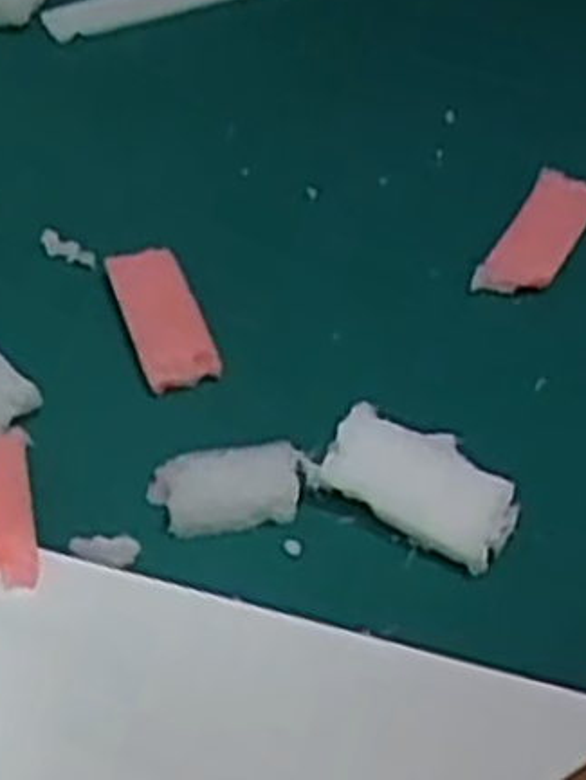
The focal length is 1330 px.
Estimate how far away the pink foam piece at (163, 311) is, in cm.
56.4
